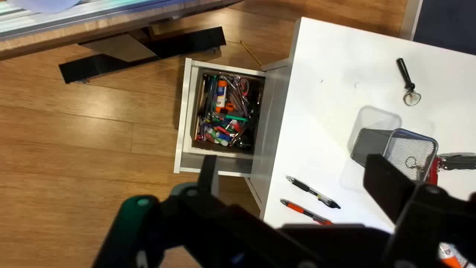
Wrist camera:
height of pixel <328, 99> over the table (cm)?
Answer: 0.0
